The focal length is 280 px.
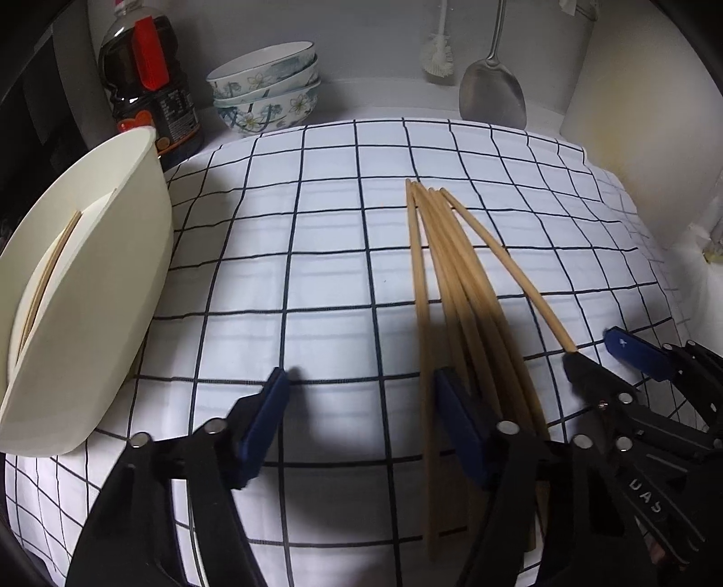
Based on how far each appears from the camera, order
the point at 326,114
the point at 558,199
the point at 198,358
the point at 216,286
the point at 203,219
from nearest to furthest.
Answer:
the point at 198,358 < the point at 216,286 < the point at 203,219 < the point at 558,199 < the point at 326,114

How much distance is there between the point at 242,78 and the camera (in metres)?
0.170

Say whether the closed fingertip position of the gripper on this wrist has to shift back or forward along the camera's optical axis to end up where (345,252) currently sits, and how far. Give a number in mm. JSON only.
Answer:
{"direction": "forward", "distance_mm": 36}

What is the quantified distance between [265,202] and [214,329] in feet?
0.350

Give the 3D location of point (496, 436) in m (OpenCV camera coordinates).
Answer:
(0.041, 0.041, 0.070)

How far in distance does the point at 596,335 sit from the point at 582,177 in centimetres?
21.6

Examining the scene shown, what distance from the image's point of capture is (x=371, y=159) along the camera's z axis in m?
0.215

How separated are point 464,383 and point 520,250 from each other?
0.358 feet

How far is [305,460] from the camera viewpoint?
0.349 ft

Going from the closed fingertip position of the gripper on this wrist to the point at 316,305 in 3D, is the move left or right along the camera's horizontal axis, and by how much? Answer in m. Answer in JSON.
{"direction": "left", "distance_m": 0.024}

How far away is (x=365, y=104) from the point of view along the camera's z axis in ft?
1.006

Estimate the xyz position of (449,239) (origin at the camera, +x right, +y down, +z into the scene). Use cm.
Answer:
(5.6, -4.0, 16.9)

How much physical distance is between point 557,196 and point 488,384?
0.711 feet

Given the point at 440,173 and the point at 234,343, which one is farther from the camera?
the point at 440,173

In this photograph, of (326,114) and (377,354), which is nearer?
(377,354)

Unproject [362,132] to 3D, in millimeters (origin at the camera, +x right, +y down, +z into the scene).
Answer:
(1, -158, 223)

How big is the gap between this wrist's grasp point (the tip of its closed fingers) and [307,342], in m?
0.032

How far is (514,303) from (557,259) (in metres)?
0.067

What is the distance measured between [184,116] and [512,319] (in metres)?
0.372

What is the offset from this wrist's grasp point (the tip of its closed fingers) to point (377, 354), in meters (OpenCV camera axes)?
(0.008, -0.009, 0.003)

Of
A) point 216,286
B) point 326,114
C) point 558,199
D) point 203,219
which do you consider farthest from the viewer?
point 326,114

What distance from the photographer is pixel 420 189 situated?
7.78 inches

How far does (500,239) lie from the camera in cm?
17.6

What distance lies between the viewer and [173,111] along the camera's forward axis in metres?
0.197

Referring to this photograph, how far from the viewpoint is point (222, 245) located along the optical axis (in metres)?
0.171

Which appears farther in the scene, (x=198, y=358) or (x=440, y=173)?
(x=440, y=173)

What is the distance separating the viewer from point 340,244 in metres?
0.171
